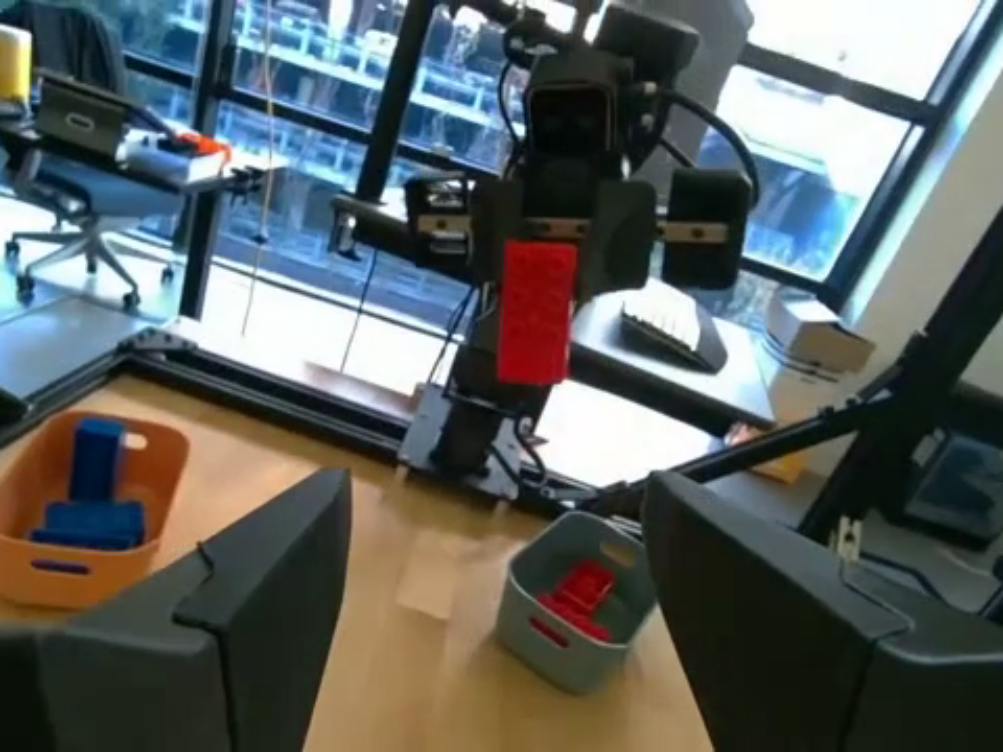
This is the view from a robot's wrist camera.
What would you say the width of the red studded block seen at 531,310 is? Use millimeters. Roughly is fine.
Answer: ~31 mm
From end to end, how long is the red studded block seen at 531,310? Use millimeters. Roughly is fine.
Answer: ~64 mm
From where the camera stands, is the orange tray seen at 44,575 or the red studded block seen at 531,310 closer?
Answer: The red studded block
